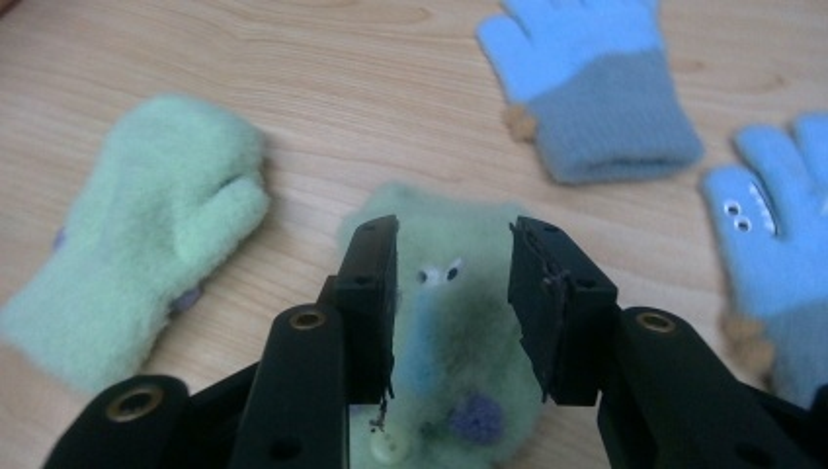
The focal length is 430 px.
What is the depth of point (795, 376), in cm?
12.7
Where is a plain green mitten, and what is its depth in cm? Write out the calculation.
Location: (170, 204)
Opposite edges: (52, 374), (228, 111)
Span in the image = sqrt((228 - 52)**2 + (374 - 111)**2) = 316 px
Real span ~ 10.8 cm
Depth = focal length * real span / span in the image = 430 * 10.8 / 316 = 14.7 cm
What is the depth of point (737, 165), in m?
0.170
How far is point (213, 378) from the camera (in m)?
0.148
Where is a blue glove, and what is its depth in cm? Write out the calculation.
Location: (573, 51)
Opposite edges: (524, 107), (666, 63)
Span in the image = sqrt((666 - 524)**2 + (107 - 63)**2) = 149 px
Real span ~ 6.5 cm
Depth = focal length * real span / span in the image = 430 * 6.5 / 149 = 18.8 cm
